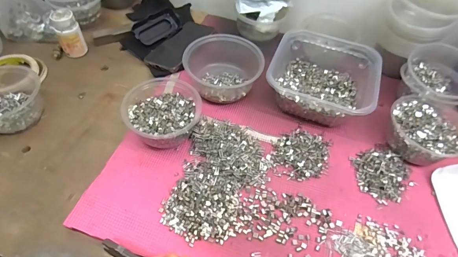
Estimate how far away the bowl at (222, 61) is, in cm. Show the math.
Edges: (182, 63), (265, 63)
True span ≈ 14.8 cm
Apparent span = 265 − 182 = 83 px
Focal length ≈ 300 px
Depth = focal length × true span ÷ apparent span = 300 × 14.8 ÷ 83 = 53.5 cm
